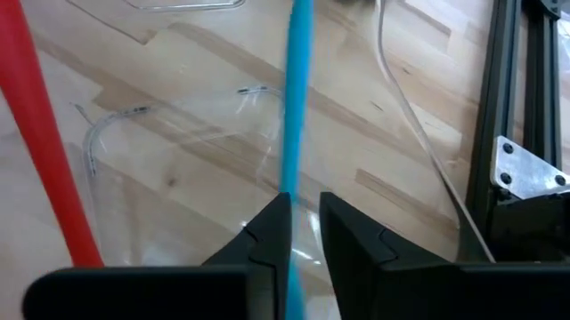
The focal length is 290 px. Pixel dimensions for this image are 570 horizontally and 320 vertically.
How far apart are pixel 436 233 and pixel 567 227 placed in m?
0.075

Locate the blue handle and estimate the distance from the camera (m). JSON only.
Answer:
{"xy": [291, 181], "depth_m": 0.201}

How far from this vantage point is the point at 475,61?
31.4 cm

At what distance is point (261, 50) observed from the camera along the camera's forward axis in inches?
9.38

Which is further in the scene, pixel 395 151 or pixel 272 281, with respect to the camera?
pixel 395 151

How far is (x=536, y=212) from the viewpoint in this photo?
17.2 cm

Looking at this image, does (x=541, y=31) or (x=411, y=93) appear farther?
(x=541, y=31)

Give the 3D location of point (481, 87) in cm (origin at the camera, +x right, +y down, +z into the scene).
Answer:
(20.7, -7.5, 30.0)

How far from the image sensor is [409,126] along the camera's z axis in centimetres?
25.2

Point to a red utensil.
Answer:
(44, 133)

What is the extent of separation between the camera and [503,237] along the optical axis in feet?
0.622

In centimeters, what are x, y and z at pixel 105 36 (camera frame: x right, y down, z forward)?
(-12.6, -8.8, 20.5)

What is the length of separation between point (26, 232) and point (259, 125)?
0.482 feet

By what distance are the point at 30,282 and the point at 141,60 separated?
14.8 centimetres

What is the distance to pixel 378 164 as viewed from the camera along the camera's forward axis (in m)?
0.229

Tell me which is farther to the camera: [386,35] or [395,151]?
[386,35]

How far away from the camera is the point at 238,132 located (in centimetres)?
20.5

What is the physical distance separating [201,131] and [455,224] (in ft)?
0.679

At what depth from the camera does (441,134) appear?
25.9cm
